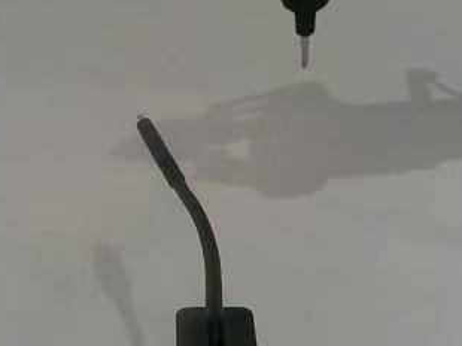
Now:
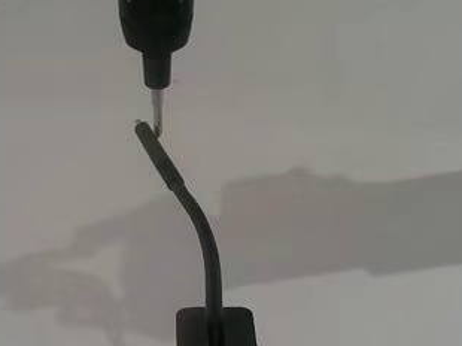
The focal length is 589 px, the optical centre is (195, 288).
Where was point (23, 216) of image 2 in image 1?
[4, 199]
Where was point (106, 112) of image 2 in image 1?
[96, 89]
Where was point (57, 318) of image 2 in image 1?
[38, 310]
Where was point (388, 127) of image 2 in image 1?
[398, 109]
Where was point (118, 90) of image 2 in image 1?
[109, 65]
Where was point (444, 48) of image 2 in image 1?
[458, 27]
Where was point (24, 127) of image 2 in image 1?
[8, 103]
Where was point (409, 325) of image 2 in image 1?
[422, 325]
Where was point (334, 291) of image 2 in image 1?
[341, 286]
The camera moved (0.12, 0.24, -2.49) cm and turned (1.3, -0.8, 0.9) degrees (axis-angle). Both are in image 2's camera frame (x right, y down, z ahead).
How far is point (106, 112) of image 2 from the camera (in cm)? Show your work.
Match in image 1: (96, 89)
Lens distortion: small
Without the rotation = (96, 89) rotated by (-1.3, 0.8, -0.9) degrees = (102, 106)
Disparity in y = 106 - 112 = -6 px, too small to triangulate
Estimated depth: about 43.1 cm
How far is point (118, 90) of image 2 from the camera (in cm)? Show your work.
Match in image 1: (109, 65)
Lens distortion: small
Without the rotation = (109, 65) rotated by (-1.3, 0.8, -0.9) degrees = (115, 82)
Disparity in y = 82 - 90 = -8 px, too small to triangulate
Estimated depth: about 44.9 cm
